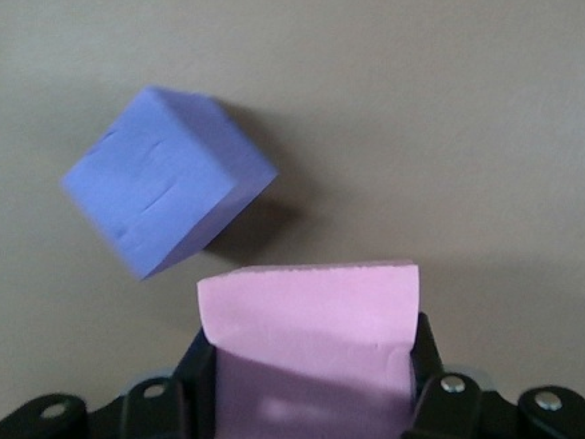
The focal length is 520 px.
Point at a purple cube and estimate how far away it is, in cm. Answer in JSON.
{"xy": [168, 176], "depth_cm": 21.3}
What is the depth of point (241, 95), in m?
0.276
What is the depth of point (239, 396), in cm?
13.2
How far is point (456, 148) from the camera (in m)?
0.258
